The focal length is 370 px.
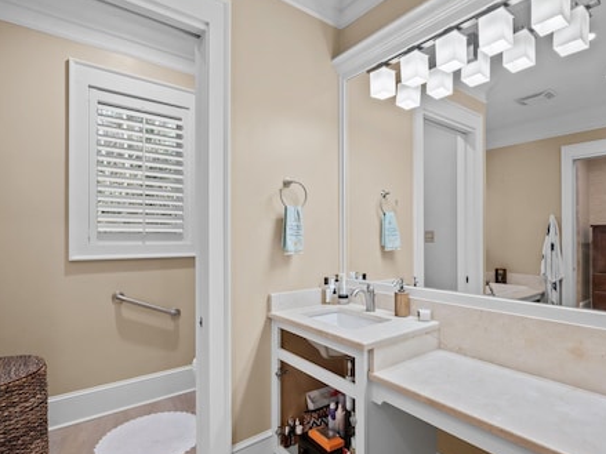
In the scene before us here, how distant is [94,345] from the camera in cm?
269

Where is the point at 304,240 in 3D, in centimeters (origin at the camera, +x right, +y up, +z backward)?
(2, -8, -217)

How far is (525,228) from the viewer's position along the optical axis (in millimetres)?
1447

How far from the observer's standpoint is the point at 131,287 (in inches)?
112

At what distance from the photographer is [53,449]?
2.29m

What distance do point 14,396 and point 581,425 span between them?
91.1 inches

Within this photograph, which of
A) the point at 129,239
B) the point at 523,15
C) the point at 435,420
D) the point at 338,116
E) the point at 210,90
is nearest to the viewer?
the point at 435,420

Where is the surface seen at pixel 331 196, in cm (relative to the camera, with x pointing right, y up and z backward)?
(19, 19, -229)

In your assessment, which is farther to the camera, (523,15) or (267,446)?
(267,446)

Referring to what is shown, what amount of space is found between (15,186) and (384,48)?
2.37m

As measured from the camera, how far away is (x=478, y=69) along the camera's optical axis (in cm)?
162

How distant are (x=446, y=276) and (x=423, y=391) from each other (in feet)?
2.23

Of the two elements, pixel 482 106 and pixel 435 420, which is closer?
pixel 435 420

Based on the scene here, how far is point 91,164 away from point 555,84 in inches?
108

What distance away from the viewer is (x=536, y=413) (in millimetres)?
1055

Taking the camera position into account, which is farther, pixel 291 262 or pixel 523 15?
pixel 291 262

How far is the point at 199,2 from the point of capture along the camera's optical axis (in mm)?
1831

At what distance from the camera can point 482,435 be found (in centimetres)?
105

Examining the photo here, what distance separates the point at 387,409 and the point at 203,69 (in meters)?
1.78

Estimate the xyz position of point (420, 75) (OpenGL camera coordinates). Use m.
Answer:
(0.62, 0.79, -1.88)

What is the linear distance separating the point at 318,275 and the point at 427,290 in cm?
68

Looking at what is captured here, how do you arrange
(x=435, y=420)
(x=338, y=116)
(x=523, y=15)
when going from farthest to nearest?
(x=338, y=116)
(x=523, y=15)
(x=435, y=420)

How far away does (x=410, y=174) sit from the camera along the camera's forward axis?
203 centimetres
